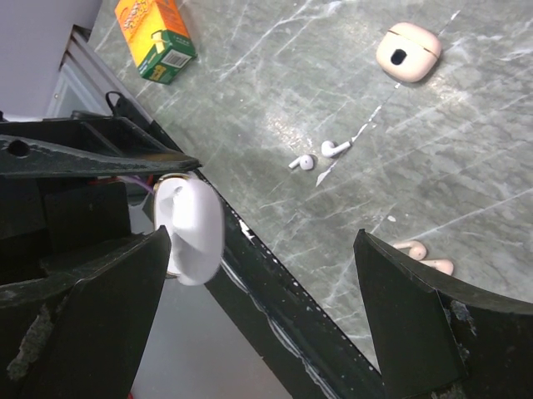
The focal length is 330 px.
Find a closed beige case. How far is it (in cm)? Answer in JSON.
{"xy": [408, 51], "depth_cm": 29.3}
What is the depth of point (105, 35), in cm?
55.9
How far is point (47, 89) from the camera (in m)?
0.640
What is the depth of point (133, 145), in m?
0.197
